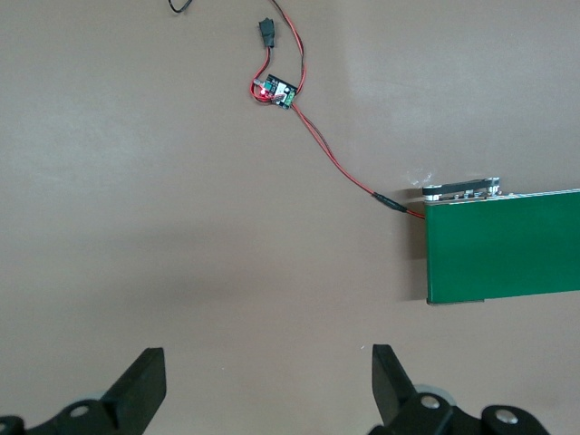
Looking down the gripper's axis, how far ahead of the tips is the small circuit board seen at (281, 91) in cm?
38.3 centimetres
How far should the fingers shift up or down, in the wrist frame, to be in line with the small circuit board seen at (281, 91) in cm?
22.5 centimetres up
